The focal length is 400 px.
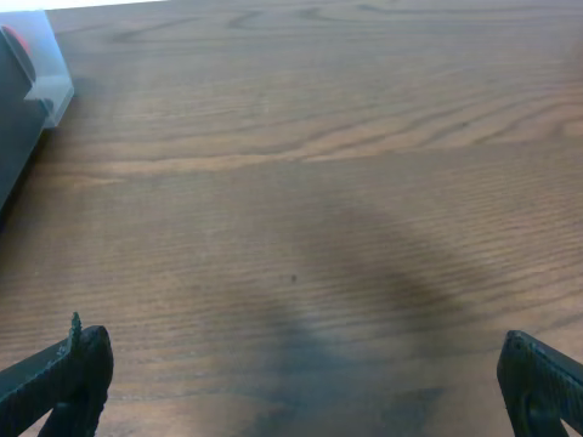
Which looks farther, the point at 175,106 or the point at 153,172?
the point at 175,106

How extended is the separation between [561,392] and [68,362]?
0.096 meters

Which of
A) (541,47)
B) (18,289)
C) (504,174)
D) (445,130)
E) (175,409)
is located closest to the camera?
(175,409)

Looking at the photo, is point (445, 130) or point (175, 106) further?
point (175, 106)

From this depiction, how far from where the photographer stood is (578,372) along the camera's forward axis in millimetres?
70

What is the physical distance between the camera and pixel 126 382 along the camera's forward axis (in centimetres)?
21.5

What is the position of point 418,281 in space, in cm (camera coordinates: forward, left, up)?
(24.5, -8.0, -3.9)

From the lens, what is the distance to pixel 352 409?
200 millimetres

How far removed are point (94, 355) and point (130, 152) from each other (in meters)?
0.274

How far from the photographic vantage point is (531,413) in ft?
0.268

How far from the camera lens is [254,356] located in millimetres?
220

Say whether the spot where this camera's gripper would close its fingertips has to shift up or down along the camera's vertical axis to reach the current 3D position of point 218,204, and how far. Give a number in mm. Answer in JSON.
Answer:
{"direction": "up", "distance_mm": 45}

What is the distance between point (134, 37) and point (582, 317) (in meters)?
0.510

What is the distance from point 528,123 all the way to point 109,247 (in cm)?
35.3

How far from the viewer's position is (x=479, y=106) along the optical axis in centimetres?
35.3

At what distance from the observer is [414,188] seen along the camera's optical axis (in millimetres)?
293

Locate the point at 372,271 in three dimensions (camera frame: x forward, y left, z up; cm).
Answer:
(25.1, -5.2, -3.4)

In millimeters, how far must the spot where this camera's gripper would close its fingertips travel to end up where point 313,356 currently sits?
131

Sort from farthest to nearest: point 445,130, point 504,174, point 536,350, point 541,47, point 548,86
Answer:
point 541,47
point 548,86
point 445,130
point 504,174
point 536,350

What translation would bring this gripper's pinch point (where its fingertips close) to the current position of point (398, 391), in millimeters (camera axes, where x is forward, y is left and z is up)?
(109, -54, -56)

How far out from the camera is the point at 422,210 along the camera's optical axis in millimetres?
280

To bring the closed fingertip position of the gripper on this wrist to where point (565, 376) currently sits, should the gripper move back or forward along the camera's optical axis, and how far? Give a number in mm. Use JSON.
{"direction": "back", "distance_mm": 24}

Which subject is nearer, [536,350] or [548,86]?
[536,350]

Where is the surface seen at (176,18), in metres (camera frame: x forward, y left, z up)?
(0.493, 0.143, 0.250)

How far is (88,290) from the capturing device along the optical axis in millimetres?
252

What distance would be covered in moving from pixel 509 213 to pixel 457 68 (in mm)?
191

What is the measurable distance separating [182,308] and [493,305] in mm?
187
